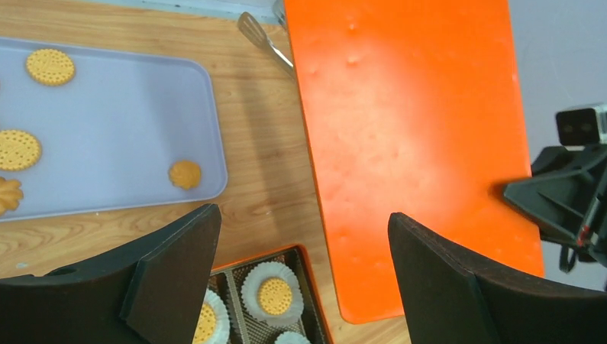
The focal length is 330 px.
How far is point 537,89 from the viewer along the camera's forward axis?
2.277 feet

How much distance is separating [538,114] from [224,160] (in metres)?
0.67

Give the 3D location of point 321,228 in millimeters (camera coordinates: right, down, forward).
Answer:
(29, 92, 537)

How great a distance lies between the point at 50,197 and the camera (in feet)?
1.20

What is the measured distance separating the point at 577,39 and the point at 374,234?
0.66 meters

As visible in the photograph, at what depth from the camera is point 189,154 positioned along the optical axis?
465 mm

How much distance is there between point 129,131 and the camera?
17.06 inches

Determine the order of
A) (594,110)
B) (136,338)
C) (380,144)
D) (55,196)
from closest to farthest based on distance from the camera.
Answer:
(136,338) → (380,144) → (594,110) → (55,196)

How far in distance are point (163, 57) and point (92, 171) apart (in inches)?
7.63

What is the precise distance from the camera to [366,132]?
0.28 meters

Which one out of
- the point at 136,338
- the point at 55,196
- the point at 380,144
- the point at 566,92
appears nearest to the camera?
the point at 136,338

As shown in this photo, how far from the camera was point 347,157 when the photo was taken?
11.10 inches

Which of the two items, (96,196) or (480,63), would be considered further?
(96,196)

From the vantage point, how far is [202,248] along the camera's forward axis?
12.7 cm

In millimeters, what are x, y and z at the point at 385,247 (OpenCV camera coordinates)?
(72, 66, 290)

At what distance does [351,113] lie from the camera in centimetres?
28.0

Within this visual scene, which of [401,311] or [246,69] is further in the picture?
[246,69]

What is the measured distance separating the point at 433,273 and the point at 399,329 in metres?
0.52

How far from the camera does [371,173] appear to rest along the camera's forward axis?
0.28m

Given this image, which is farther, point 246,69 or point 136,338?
point 246,69

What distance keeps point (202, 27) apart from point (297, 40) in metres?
0.35

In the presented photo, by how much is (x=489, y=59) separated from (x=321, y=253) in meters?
0.35

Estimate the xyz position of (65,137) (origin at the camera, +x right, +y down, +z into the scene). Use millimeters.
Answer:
(-287, -42, 394)
